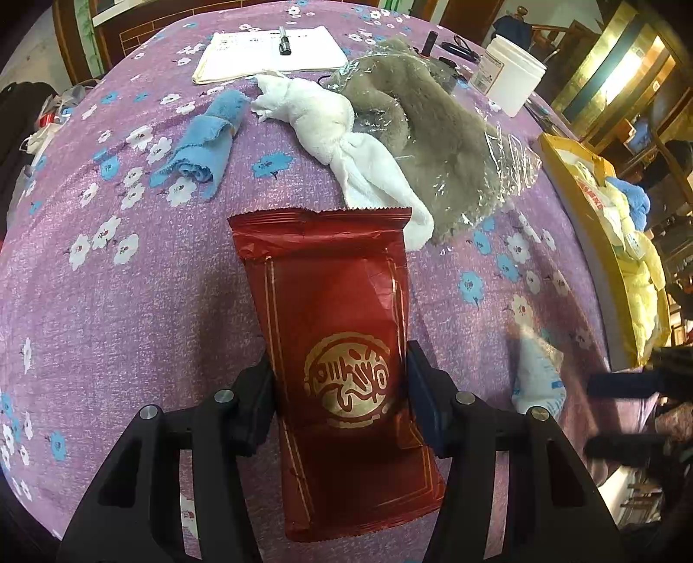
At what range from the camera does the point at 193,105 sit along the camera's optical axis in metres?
0.164

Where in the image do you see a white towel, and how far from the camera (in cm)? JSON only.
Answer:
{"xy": [341, 143], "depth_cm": 15.4}

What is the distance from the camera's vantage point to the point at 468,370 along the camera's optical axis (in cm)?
13.7

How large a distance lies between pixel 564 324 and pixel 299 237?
8.37 inches

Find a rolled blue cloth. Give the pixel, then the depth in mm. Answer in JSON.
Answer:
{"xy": [203, 143], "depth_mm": 132}

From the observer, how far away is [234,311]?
129 millimetres

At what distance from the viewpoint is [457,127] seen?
139 millimetres

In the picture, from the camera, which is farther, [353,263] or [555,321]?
[555,321]

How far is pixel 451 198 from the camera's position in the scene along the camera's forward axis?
149 millimetres

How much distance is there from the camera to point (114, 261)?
12.4cm

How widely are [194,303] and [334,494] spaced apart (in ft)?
0.382

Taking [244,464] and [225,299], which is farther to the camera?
[225,299]

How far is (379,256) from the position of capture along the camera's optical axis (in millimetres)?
122

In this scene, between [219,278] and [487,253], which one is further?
[487,253]

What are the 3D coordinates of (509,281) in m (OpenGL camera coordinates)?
(0.120, 0.001, -0.165)

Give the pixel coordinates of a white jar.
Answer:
(511, 78)

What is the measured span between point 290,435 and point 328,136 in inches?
6.56

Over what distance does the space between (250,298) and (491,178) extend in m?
0.155

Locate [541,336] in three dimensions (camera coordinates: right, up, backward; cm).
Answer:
(14.5, -3.9, -15.4)

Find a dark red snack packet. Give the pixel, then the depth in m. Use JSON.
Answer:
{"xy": [333, 328], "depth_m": 0.106}

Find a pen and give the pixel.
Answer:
[285,45]

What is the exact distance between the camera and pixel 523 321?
155mm
